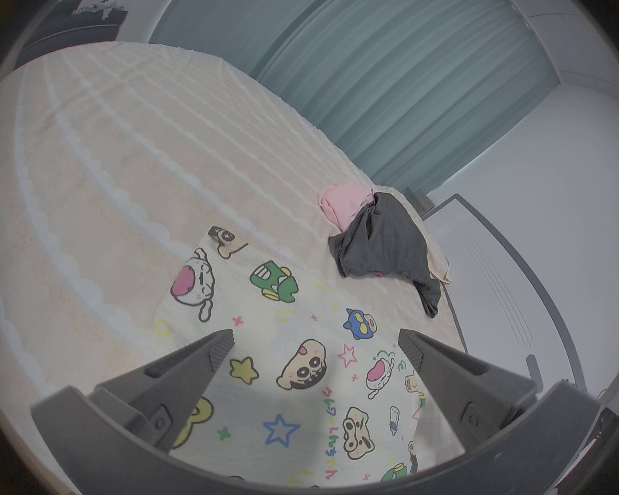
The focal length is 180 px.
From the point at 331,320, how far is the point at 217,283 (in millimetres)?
117

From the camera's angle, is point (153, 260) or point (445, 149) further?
point (445, 149)

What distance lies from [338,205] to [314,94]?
1.27m

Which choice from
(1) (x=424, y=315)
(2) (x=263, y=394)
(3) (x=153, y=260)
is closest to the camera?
(2) (x=263, y=394)

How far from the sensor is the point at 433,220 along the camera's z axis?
1138 millimetres

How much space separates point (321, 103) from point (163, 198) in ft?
4.68

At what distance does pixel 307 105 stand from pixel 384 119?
596mm

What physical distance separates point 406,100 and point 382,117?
9.39 inches

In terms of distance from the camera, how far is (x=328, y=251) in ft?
0.95

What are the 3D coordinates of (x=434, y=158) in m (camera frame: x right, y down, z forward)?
(1.079, -0.771, 1.225)

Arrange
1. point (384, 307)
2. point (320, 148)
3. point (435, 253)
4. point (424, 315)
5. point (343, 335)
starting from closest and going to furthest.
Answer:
point (343, 335) → point (384, 307) → point (424, 315) → point (320, 148) → point (435, 253)

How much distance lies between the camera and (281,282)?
16.8cm

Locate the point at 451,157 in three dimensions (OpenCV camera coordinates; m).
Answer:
(1.235, -0.794, 1.179)

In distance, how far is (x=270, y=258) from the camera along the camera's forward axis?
0.18 m

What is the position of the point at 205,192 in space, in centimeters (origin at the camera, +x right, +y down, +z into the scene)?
(-12.3, -6.5, 18.9)

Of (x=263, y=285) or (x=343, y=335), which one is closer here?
(x=263, y=285)

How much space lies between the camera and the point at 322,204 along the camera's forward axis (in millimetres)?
360

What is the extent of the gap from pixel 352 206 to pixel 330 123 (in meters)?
1.19

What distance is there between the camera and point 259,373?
0.10 m

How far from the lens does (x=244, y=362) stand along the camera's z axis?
0.339ft

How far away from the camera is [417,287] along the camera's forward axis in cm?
48.2

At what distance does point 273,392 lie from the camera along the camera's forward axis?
99mm

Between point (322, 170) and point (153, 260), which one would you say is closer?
point (153, 260)
